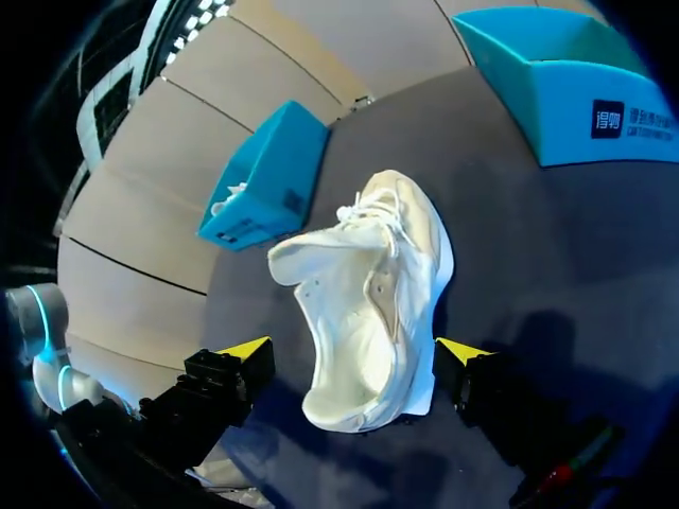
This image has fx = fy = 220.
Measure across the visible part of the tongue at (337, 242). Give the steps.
Real span ≈ 9.5 cm
Edge pixels: (269, 270), (379, 226)
Span in pixels = √((379 − 269)² + (270 − 226)²) = 118 px
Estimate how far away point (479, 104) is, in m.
0.264
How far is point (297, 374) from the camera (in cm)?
31.6
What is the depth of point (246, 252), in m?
0.578
